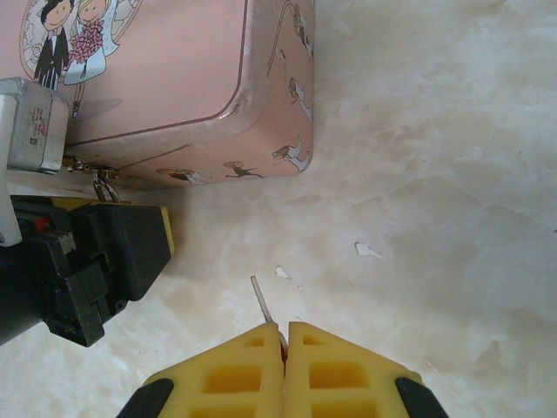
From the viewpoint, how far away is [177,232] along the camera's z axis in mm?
250

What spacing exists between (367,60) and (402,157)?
69mm

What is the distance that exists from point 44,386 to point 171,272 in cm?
15.3

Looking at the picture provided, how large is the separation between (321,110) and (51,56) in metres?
0.172

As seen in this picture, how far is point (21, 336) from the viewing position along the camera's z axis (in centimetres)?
30.0

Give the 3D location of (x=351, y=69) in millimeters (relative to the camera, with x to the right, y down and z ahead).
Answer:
(46, -92, 218)

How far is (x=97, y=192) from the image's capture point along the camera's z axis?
21.8 cm

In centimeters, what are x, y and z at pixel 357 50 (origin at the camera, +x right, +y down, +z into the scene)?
(5.1, -10.4, 21.9)

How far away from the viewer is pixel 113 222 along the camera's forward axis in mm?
184

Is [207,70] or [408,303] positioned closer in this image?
[207,70]

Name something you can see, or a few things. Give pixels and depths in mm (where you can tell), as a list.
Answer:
- key (260, 297)
- padlock (103, 183): 215 mm

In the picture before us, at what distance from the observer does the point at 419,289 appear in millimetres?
176

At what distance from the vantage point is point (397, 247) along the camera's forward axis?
7.27 inches

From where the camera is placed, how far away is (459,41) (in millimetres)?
193

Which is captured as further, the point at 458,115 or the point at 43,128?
the point at 458,115

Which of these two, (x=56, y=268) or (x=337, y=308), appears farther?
(x=337, y=308)

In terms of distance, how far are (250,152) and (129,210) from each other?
0.075 meters

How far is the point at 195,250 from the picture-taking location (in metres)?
0.240
